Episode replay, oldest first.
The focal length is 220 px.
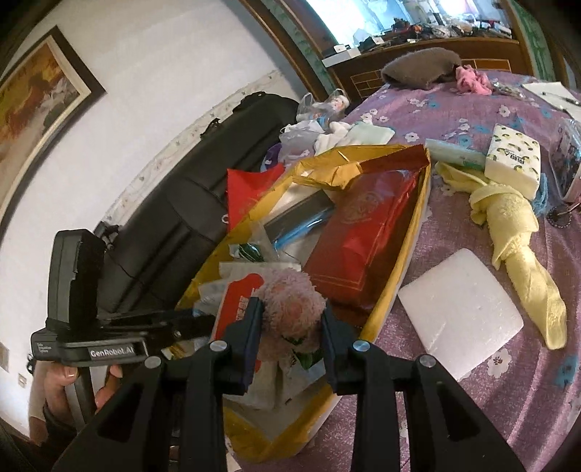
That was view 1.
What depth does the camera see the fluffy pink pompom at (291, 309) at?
10.8 cm.
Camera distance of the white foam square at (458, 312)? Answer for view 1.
10.8 cm.
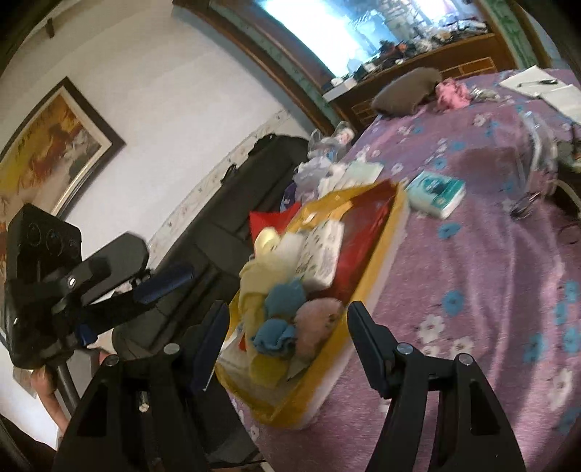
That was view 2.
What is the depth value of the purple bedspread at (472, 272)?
14.6 cm.
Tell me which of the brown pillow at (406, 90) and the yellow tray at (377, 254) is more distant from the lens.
The brown pillow.
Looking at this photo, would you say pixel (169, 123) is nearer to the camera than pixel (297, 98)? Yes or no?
Yes.
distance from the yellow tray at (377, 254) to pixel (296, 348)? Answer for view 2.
10.8 cm.
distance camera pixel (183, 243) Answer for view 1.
98.7 cm.
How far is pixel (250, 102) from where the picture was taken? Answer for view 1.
119.3 cm.
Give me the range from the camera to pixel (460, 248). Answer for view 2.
17.0 cm.
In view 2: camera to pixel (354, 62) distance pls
93.1 cm.
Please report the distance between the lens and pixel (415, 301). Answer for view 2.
17.6 cm.
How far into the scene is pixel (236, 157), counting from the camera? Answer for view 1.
112.3 cm.
